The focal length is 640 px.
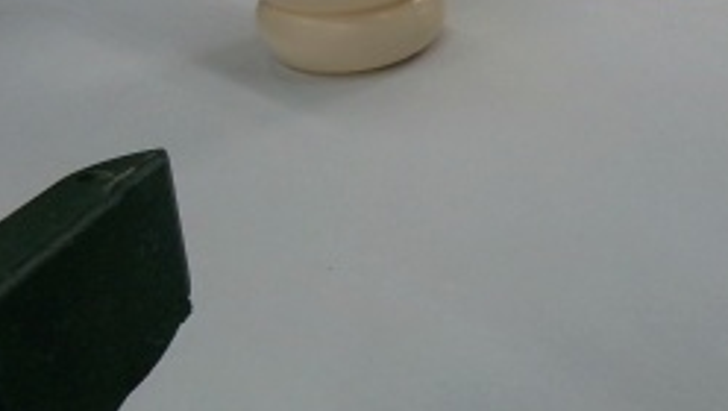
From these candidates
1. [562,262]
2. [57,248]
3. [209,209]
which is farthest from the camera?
[209,209]

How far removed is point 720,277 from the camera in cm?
18.5

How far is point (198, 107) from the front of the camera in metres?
0.324

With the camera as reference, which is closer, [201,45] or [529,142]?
[529,142]

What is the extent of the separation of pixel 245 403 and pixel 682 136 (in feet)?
0.636

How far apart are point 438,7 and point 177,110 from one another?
0.141m

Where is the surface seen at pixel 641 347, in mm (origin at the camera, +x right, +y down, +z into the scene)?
(78, 40, 171)

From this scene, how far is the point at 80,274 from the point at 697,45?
0.325 meters

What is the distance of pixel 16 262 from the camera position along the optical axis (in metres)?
0.067

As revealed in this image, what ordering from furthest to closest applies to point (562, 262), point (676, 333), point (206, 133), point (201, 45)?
point (201, 45) > point (206, 133) > point (562, 262) > point (676, 333)

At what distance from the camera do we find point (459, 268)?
0.684 ft

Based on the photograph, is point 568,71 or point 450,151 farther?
point 568,71

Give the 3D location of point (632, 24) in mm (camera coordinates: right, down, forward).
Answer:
(151, -102, 338)

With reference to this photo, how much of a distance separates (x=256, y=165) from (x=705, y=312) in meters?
0.180

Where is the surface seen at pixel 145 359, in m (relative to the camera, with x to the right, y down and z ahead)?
(-0.027, 0.019, 0.085)

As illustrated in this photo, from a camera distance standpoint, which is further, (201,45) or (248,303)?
(201,45)

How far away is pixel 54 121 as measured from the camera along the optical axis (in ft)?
1.081

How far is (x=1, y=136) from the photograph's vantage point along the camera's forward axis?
325 millimetres

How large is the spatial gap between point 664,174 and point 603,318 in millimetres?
79

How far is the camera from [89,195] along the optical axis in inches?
3.13

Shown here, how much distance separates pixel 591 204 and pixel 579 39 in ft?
0.475

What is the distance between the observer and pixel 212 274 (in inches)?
8.86

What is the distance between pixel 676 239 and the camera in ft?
0.663
